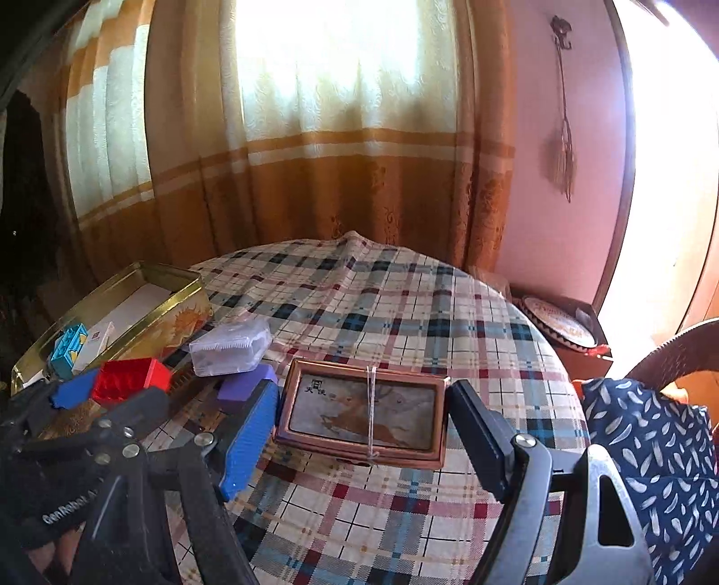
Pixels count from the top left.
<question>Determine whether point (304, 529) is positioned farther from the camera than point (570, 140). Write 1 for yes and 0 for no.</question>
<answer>0</answer>
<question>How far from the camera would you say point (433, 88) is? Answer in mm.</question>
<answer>445</answer>
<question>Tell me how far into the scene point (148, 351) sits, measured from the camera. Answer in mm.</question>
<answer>203</answer>
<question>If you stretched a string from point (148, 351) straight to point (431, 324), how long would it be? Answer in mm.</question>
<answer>274</answer>
